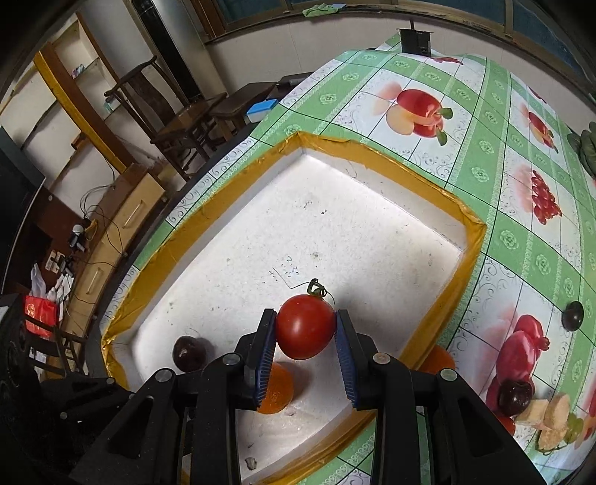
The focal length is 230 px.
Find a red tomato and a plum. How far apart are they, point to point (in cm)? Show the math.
Red tomato: at (306, 327), depth ~ 10.3 cm
Plum: at (189, 353), depth ~ 14.6 cm
Offset in the image plane ~ 9.6 cm
Depth offset = 14.6 - 10.3 = 4.3 cm
Distance = sqrt(offset in the image plane**2 + depth offset**2) = sqrt(9.6**2 + 4.3**2) = 10.5 cm
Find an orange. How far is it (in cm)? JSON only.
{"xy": [278, 390], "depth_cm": 11.8}
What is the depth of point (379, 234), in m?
0.17
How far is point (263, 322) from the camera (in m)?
0.10
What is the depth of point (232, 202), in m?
0.20
